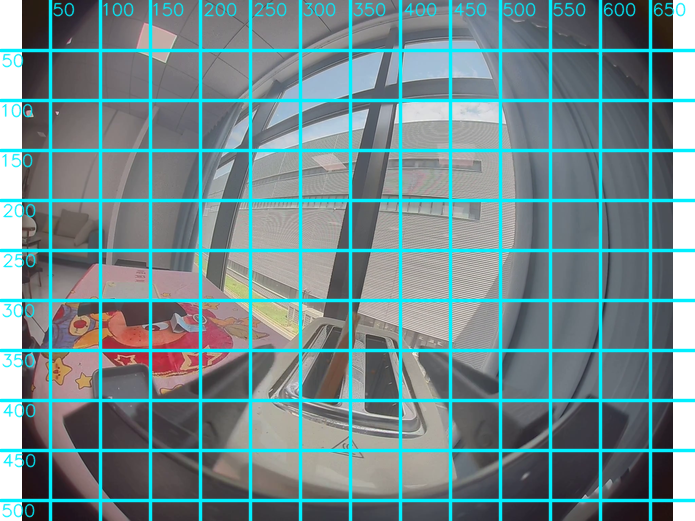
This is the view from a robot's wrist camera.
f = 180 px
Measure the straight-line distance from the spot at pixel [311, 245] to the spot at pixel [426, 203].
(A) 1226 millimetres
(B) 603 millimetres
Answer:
B
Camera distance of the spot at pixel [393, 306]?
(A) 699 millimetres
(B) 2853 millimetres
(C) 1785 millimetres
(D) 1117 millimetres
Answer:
A
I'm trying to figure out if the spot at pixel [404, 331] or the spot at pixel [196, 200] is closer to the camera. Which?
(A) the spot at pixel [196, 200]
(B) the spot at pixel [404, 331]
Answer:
B
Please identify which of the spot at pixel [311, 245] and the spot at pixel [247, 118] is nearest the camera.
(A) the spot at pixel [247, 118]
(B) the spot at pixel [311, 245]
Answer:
B
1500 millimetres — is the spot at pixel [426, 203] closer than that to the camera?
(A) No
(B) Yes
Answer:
B
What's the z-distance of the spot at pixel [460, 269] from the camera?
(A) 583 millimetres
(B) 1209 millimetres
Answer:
A
